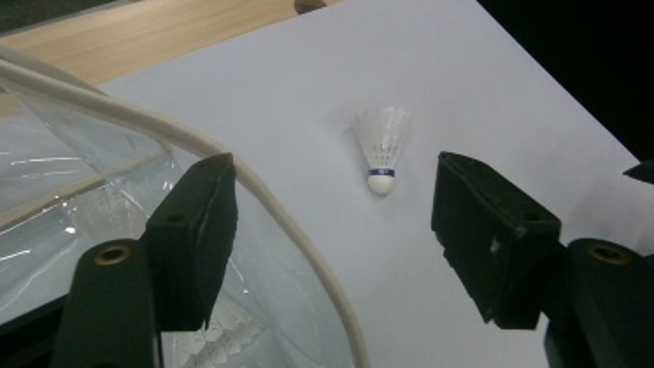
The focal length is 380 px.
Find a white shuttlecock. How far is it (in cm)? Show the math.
Location: (381, 125)
Edge pixels: (368, 185), (384, 108)
Size in the image = sqrt((384 - 368)**2 + (185 - 108)**2) = 79 px
True size ~ 7.5 cm
Distance from the camera = focal length * true size / size in the image = 380 * 7.5 / 79 = 36.1 cm
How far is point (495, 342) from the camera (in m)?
0.35
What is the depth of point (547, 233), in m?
0.07
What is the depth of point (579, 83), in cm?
61.1
